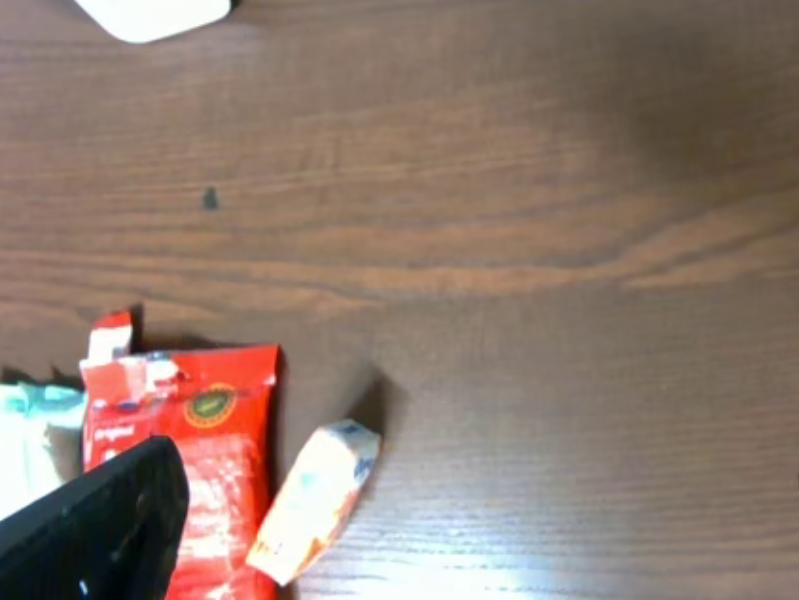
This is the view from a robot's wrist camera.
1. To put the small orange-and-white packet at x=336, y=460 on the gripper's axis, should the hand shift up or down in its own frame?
down
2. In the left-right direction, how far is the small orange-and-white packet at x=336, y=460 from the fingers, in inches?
2.8 inches left
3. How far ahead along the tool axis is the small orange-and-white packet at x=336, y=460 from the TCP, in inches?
6.4 inches
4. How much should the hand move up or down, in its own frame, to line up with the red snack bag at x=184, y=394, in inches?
5.8 inches down
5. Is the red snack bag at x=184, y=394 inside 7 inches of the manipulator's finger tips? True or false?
false
